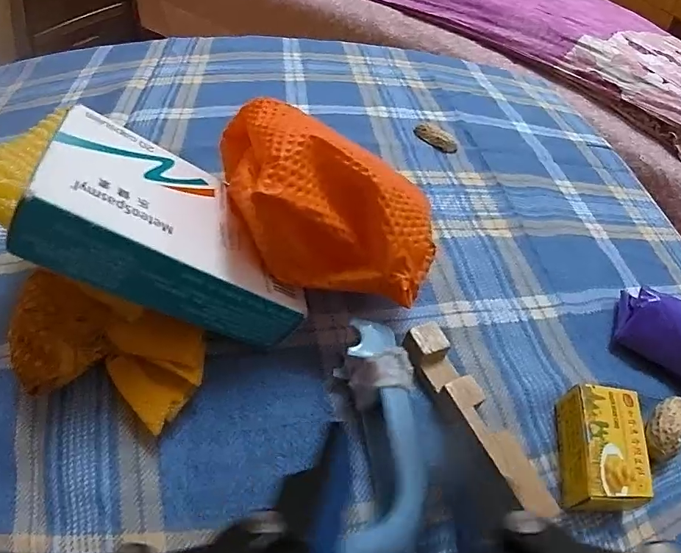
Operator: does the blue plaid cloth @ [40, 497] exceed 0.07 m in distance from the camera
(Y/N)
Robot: Y
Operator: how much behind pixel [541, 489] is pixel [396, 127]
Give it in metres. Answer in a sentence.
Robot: From the viewpoint, pixel [396, 127] is farther than pixel [541, 489] by approximately 0.138 m.
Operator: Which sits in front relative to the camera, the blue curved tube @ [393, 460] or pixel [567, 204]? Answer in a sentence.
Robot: Checking the blue curved tube @ [393, 460] against pixel [567, 204], the one with less depth is the blue curved tube @ [393, 460].
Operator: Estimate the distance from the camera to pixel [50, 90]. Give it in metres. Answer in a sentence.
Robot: In this image, the depth of pixel [50, 90] is roughly 0.253 m.
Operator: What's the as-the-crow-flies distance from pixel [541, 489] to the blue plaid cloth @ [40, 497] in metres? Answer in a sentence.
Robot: From pixel [541, 489] to the blue plaid cloth @ [40, 497] it is 0.152 m.
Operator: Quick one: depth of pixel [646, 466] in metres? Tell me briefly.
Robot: The depth of pixel [646, 466] is 0.111 m.
